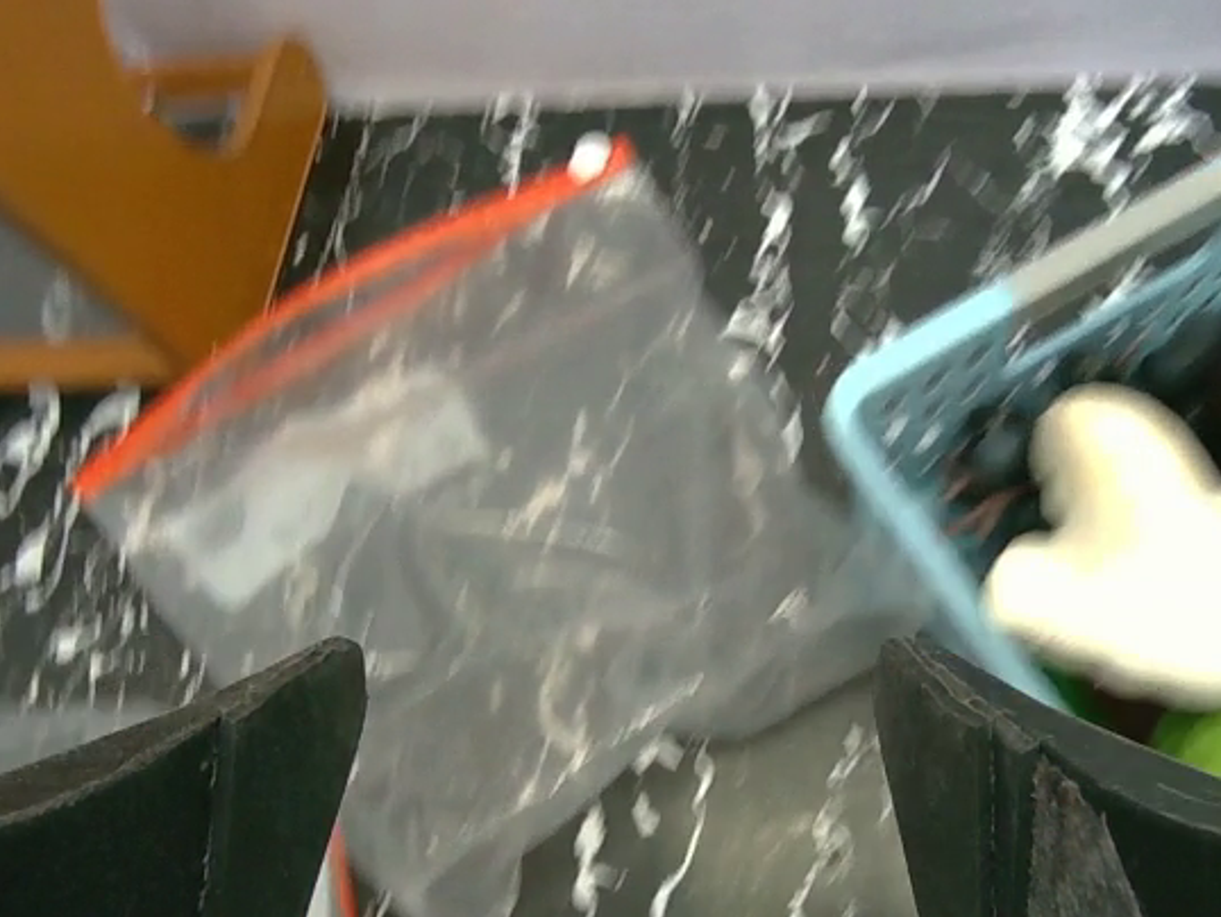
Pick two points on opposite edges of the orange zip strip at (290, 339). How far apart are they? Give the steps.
Physical size ≈ 25.3 cm
Endpoints: (73, 481), (554, 168)
Apparent size = √((554 − 73)² + (481 − 168)²) = 574 px
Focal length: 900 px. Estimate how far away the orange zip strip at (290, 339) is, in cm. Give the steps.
Depth = focal length × physical size ÷ apparent size = 900 × 25.3 ÷ 574 = 39.7 cm
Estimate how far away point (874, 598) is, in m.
0.312
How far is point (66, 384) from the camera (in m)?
0.410
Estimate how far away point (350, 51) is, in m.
0.430
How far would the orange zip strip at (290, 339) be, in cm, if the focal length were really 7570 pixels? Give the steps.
Depth = focal length × physical size ÷ apparent size = 7570 × 25.3 ÷ 574 = 333.7 cm
